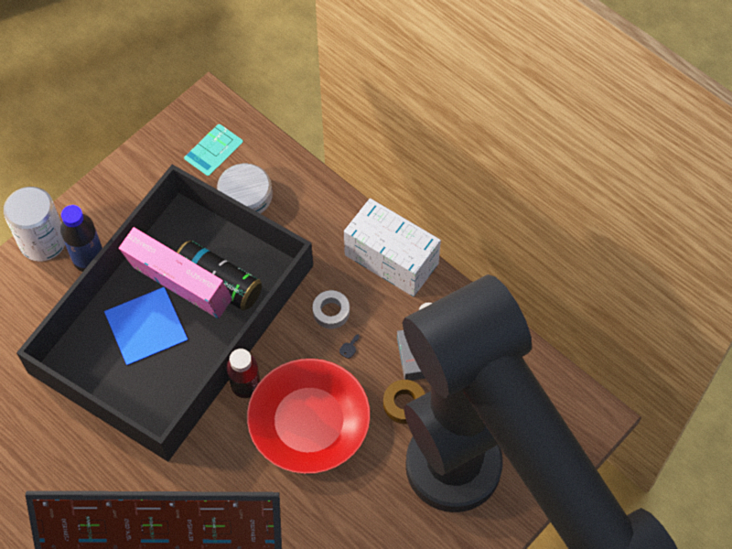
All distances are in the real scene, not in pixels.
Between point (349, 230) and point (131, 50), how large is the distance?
1.57 meters

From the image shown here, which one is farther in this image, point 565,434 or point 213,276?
point 213,276

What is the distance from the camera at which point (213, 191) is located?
6.929ft

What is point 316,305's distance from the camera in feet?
6.84

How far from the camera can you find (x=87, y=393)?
77.11 inches

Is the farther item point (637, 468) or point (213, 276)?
point (637, 468)

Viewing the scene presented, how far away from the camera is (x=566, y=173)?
2.24m

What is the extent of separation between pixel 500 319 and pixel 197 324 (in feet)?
2.17

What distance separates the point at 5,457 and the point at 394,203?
1.09 meters

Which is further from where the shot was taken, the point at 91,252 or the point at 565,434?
the point at 91,252

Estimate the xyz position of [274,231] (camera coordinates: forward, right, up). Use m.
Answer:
(2.098, -0.140, 0.066)

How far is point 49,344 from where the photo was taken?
2.06m

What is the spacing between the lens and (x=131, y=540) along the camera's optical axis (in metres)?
1.82

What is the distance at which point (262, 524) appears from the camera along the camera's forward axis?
5.902ft

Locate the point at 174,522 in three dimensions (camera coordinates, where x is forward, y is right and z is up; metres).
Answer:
(1.798, -0.250, -0.325)

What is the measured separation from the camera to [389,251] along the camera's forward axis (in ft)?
6.76

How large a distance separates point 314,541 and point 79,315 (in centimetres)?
50.6
